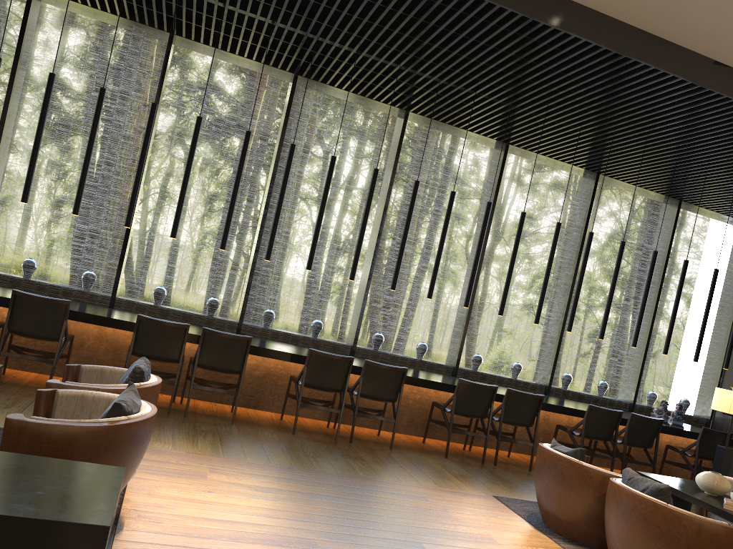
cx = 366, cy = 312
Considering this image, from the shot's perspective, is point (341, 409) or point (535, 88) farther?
point (535, 88)

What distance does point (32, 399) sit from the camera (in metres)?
5.16

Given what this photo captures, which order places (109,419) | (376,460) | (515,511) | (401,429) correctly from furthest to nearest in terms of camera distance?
(401,429) > (376,460) > (515,511) > (109,419)

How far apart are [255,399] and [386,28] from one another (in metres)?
3.94

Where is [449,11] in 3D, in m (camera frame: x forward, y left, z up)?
(5.85, -0.76, 2.78)

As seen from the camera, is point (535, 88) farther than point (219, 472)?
Yes

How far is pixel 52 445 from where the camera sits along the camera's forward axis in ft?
8.75

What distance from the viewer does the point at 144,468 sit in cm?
408

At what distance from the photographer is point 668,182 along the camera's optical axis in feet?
28.8

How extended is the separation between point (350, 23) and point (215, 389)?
3684 millimetres

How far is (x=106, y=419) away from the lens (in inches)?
111

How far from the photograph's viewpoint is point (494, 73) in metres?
6.44

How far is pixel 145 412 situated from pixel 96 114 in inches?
166

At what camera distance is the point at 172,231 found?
6410mm

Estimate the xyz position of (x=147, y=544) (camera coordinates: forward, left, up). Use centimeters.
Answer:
(301, 104, -111)

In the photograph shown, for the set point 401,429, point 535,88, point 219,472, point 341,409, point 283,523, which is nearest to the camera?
point 283,523

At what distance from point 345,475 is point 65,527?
3280 mm

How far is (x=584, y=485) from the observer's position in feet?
14.6

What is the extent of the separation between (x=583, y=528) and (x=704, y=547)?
993 mm

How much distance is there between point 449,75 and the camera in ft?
22.1

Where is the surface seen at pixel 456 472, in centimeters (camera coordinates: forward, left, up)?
(596, -85, -151)

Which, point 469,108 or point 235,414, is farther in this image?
point 469,108

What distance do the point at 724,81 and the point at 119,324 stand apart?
19.7 ft
